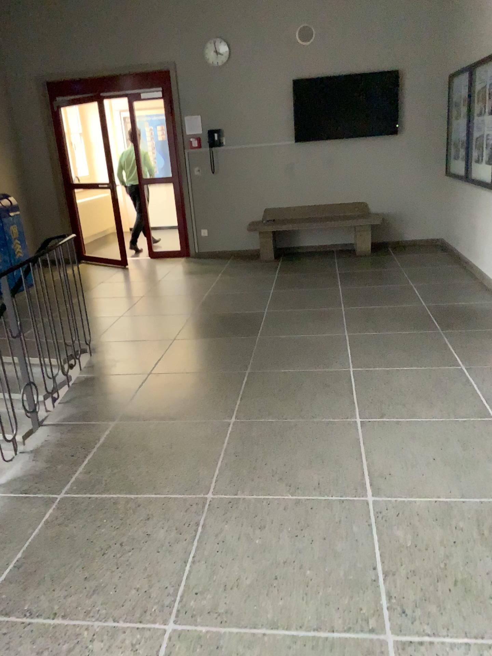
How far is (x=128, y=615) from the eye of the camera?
5.90ft

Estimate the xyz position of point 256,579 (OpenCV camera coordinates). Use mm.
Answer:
(40, 902, 1899)

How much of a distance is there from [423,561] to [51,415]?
7.44 feet

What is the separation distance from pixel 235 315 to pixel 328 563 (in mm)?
3038

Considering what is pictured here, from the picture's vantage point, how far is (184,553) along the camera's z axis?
2.05 meters

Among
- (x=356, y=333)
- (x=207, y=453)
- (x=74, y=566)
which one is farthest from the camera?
(x=356, y=333)

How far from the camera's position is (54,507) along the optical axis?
238 cm

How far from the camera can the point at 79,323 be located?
3.82 meters

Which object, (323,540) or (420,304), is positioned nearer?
(323,540)

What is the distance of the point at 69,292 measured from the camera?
12.7ft

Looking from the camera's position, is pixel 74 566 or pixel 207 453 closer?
pixel 74 566

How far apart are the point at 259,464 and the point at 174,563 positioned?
704mm

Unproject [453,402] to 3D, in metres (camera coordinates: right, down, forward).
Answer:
(1.16, 0.45, 3.04)

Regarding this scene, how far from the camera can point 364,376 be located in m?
3.43

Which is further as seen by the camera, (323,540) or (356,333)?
(356,333)

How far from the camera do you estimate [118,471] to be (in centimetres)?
262

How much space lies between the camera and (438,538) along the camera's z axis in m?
2.02

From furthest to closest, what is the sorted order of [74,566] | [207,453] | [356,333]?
[356,333] > [207,453] > [74,566]

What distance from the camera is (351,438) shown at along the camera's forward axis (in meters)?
2.74

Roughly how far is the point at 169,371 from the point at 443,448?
189cm

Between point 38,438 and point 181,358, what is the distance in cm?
124

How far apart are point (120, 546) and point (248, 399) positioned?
4.27ft

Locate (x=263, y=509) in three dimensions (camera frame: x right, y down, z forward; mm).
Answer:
(79, 786, 2260)
